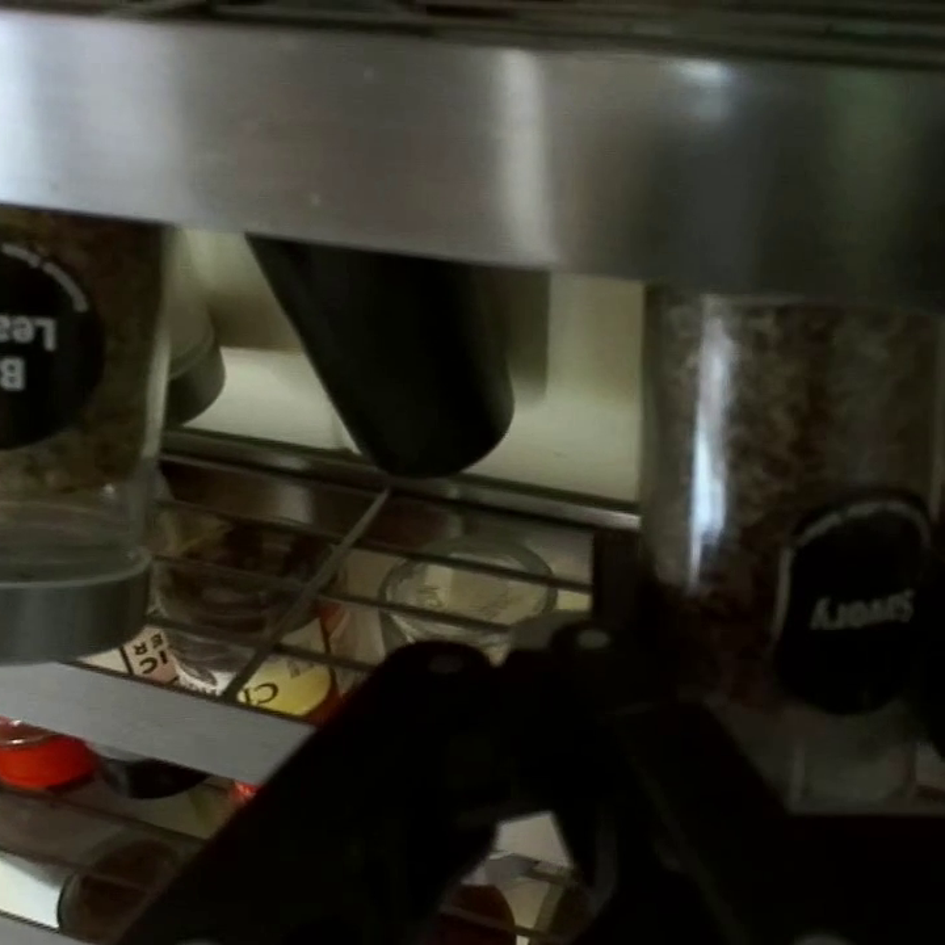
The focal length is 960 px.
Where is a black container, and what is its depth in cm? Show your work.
Location: (400, 339)
Edge pixels: (318, 374), (471, 292)
Span in the image = √((471 − 318)² + (374 − 292)²) = 174 px
True span ≈ 3.4 cm
Distance = focal length × true span ÷ span in the image = 960 × 3.4 ÷ 174 = 18.8 cm
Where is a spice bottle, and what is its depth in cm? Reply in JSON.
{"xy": [11, 376], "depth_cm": 13.9}
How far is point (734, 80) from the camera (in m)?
0.10
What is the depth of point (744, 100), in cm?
9.6
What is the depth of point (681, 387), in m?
0.13
